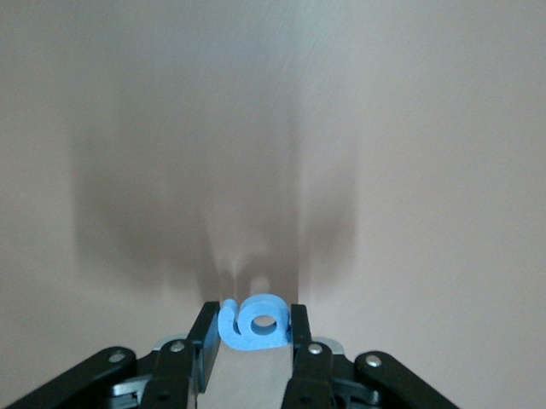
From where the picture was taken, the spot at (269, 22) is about 157 mm away.
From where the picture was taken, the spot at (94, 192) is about 162 mm away.
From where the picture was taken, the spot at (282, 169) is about 165 mm away.
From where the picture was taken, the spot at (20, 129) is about 157 mm away.
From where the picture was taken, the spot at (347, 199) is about 168 mm away.
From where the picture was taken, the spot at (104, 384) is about 99 mm away.
